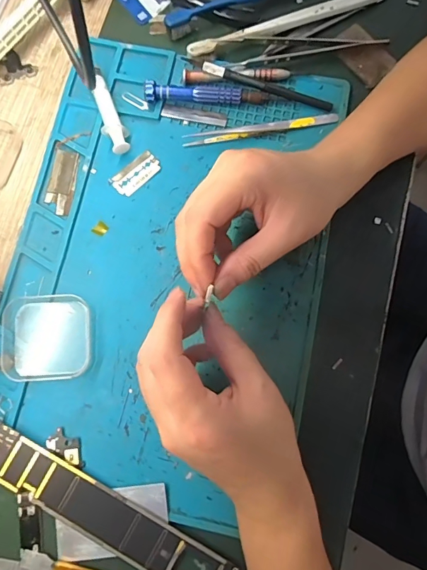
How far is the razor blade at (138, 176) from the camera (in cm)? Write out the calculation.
Opposite edges: (116, 191), (157, 158)
Actual size across the line of sight ≈ 4.5 cm
Apparent size = sqrt((157 - 116)^2 + (191 - 158)^2) = 53 px
Focal length ≈ 400 px
Depth = focal length * actual size / apparent size = 400 * 4.5 / 53 = 34.0 cm
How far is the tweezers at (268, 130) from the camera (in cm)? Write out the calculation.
Opposite edges: (188, 141), (339, 118)
Actual size across the line of sight ≈ 13.1 cm
Apparent size = sqrt((339 - 188)^2 + (141 - 118)^2) = 153 px
Depth = focal length * actual size / apparent size = 400 * 13.1 / 153 = 34.2 cm
